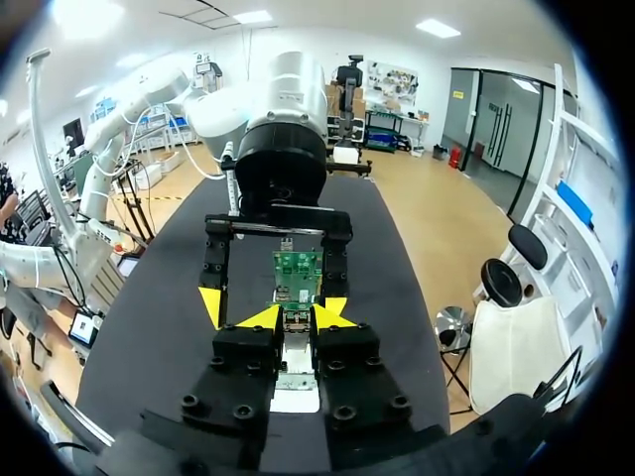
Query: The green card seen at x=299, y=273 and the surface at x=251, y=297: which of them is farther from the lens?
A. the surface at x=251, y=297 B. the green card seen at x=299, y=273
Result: A. the surface at x=251, y=297
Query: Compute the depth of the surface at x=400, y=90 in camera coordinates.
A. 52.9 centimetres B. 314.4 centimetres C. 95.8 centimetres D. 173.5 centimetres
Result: B. 314.4 centimetres
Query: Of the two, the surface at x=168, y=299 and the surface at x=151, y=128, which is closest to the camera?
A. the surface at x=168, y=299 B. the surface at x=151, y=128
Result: A. the surface at x=168, y=299
